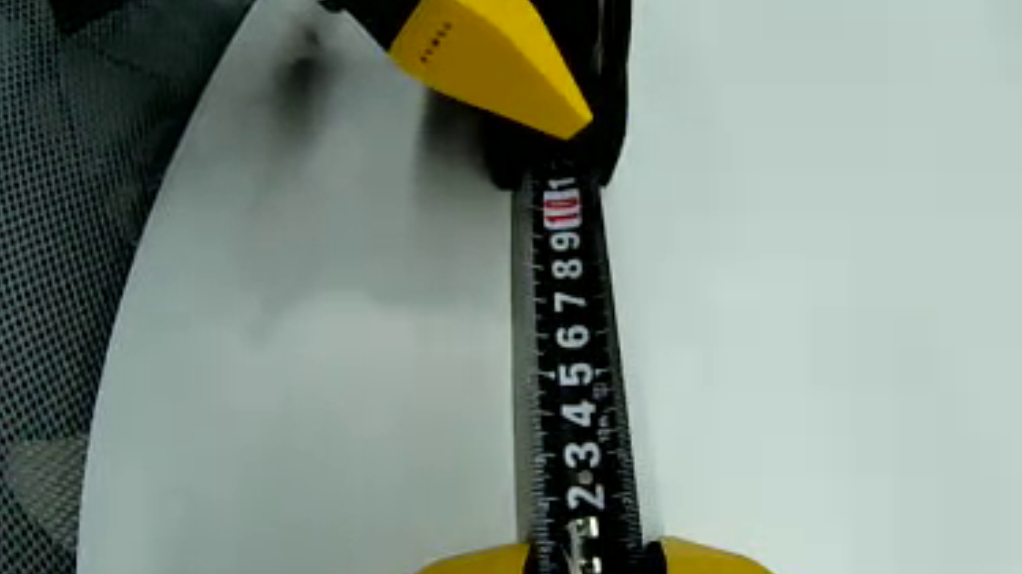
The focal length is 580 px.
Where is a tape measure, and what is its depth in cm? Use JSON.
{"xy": [583, 517], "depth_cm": 10.9}
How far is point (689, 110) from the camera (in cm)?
19.8
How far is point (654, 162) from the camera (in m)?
0.185
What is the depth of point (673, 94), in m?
0.202
